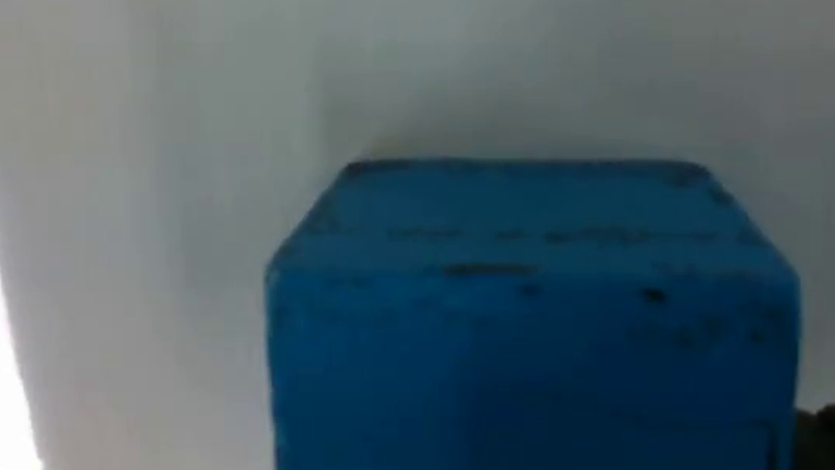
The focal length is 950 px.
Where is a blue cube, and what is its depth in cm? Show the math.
Location: (532, 363)
Edges: (269, 363), (796, 363)
Size in pixels = 796 − 269 = 527 px
Actual size ≈ 4.9 cm
Depth = focal length × actual size / size in pixels = 950 × 4.9 / 527 = 8.8 cm
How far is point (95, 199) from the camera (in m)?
0.143
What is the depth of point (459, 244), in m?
0.096
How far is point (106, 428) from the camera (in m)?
0.154
